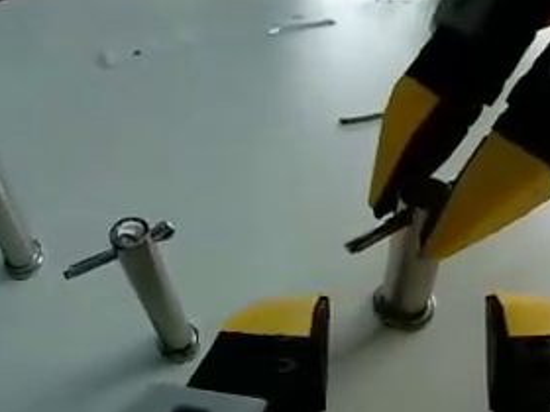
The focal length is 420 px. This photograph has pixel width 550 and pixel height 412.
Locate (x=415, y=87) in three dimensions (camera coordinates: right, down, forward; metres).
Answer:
(0.047, -0.040, 0.129)

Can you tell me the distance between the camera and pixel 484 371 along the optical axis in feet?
0.47

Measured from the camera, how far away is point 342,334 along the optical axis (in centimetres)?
16.4

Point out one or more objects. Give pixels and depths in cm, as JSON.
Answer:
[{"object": "cotter pin", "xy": [114, 250], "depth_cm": 12.1}]

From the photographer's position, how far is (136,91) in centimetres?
33.9

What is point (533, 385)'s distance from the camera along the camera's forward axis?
6.3 cm

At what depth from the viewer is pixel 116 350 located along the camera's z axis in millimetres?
160

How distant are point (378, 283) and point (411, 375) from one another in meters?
0.05

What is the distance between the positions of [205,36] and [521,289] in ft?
1.36

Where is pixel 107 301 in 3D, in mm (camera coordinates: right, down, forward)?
(-79, 46, 179)

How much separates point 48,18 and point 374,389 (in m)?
0.67

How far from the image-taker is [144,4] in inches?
22.63

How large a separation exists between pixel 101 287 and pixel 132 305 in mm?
20

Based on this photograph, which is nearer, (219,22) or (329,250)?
(329,250)

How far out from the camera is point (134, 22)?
50.3cm

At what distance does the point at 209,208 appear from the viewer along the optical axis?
22.7 centimetres

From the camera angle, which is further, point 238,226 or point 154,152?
point 154,152

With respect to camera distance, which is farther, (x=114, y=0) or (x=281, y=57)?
(x=114, y=0)
